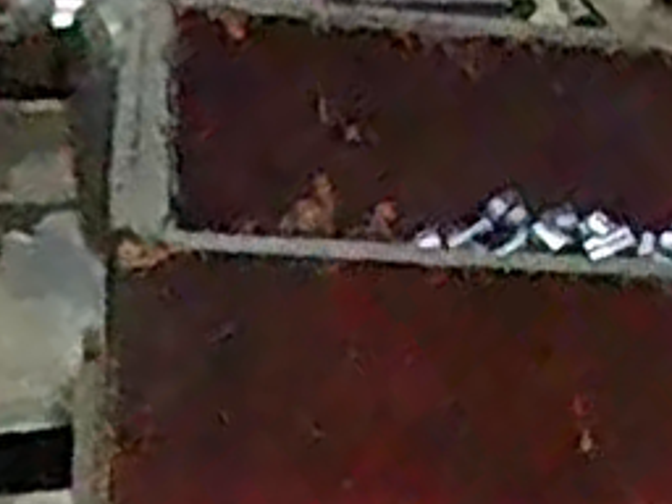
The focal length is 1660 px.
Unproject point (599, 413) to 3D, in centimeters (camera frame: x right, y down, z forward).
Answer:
(9.7, 5.9, 60.3)

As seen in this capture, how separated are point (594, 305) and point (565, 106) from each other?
0.883 feet

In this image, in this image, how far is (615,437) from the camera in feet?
1.99

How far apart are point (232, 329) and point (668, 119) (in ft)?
1.08

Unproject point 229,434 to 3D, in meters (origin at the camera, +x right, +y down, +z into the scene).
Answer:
(-0.037, 0.065, 0.593)

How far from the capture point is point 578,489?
0.62 meters

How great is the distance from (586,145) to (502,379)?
0.895 feet

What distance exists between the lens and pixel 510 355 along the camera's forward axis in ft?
1.93

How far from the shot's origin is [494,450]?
608 millimetres

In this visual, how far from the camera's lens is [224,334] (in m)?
0.57

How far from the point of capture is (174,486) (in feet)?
1.97

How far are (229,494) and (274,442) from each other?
0.03 m

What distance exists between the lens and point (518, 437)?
60.6cm

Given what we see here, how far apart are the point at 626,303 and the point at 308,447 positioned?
0.409ft

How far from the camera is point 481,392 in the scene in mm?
594

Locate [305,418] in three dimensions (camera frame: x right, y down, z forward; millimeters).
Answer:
(-10, 59, 593)

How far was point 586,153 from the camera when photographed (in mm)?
838

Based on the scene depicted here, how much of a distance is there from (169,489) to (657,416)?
179 millimetres
